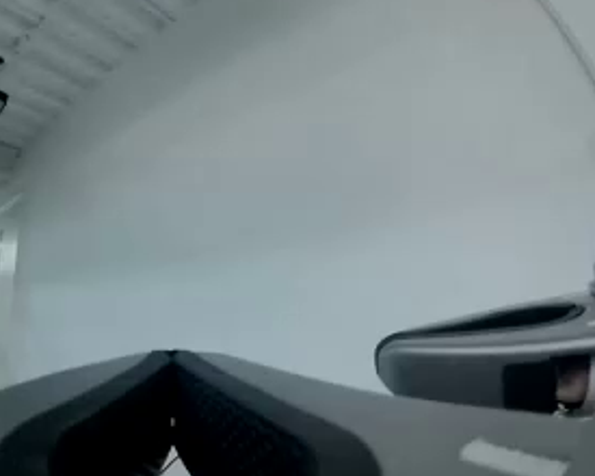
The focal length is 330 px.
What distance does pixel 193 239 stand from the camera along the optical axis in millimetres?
1094

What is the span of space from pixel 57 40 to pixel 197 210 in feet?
4.45

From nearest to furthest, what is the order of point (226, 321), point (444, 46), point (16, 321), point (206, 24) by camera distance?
point (444, 46) → point (226, 321) → point (206, 24) → point (16, 321)

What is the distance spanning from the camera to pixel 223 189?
1.06m

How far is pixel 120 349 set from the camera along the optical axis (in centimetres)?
117.9

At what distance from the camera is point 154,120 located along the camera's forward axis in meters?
1.29

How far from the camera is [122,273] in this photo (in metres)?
1.24

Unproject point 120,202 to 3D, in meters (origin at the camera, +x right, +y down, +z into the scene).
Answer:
(-0.790, -0.151, 1.316)

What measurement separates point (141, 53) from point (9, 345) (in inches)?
89.01

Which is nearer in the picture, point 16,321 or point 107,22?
point 107,22

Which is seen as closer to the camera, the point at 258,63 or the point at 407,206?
the point at 407,206

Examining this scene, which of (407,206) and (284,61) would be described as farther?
(284,61)

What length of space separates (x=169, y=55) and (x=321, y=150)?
974 millimetres

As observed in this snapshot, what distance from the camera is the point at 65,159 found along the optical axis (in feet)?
5.43

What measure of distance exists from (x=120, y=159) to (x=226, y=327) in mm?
984

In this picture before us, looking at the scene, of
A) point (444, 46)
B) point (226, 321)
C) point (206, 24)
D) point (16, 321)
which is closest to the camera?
point (444, 46)

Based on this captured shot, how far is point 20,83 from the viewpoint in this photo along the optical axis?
4.641 feet

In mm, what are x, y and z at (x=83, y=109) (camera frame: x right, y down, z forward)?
(-1328, -829, 1658)

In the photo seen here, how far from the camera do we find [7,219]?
2077 mm

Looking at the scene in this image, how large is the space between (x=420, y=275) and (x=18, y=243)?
8.455 feet

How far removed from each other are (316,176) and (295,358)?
1.607ft

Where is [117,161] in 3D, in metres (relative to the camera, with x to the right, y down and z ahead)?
(-0.851, -0.368, 1.376)

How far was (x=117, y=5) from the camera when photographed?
46.47 inches
